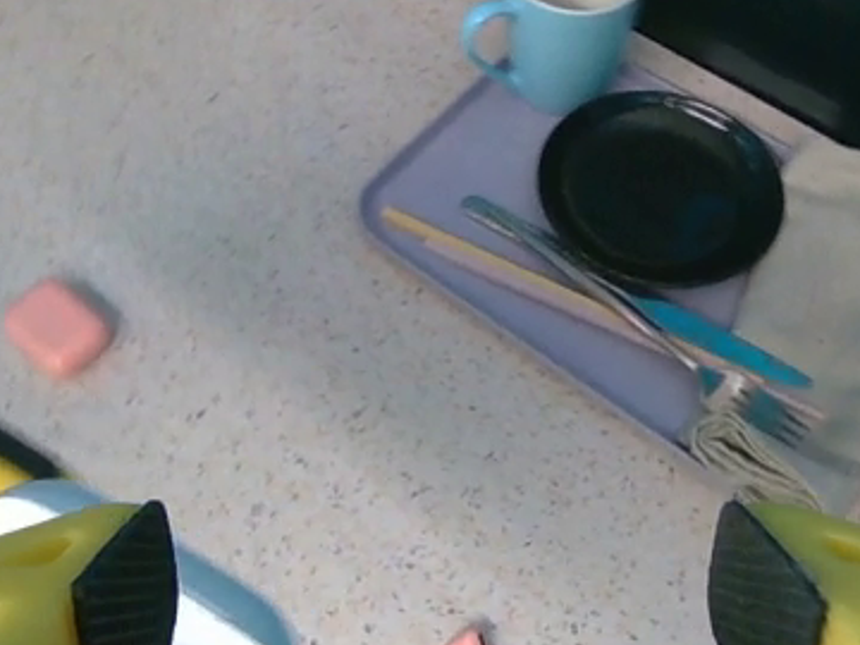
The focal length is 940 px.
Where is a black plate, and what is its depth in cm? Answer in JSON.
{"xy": [655, 182], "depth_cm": 58.0}
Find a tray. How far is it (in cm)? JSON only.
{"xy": [481, 146], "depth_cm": 61.2}
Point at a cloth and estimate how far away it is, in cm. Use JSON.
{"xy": [837, 295], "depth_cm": 52.0}
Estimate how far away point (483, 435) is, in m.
0.50
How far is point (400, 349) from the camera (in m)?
0.53
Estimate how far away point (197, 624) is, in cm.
14.3
